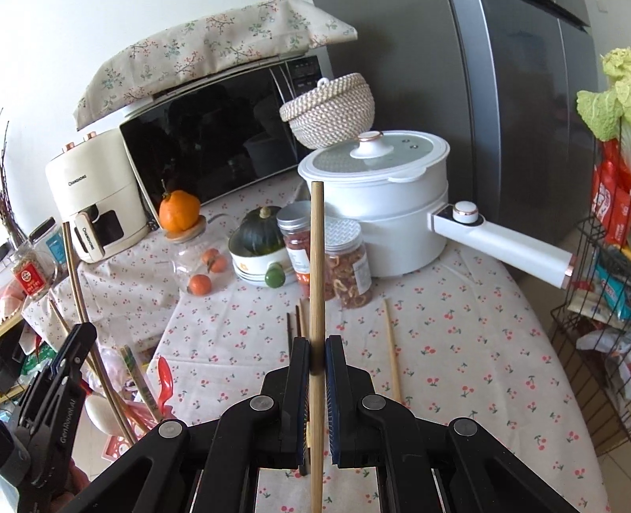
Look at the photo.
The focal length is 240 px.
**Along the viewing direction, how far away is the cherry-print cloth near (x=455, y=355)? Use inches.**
12.4in.

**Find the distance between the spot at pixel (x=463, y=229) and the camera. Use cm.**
34.6cm.

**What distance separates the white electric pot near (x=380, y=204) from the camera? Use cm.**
36.9cm.

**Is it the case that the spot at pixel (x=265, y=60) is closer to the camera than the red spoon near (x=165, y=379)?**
No.

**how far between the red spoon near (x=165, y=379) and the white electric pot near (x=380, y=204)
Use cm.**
31.9cm.

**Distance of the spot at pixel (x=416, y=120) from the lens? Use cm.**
62.5cm.

